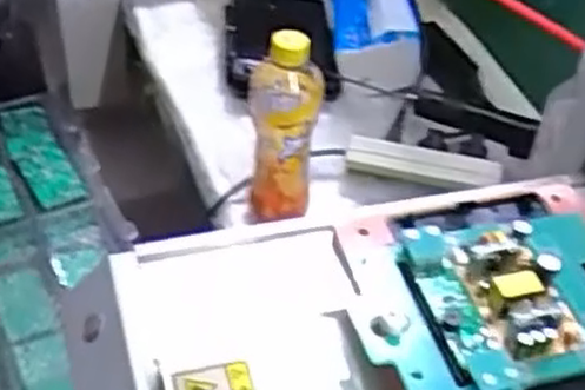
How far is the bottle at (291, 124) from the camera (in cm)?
84.0
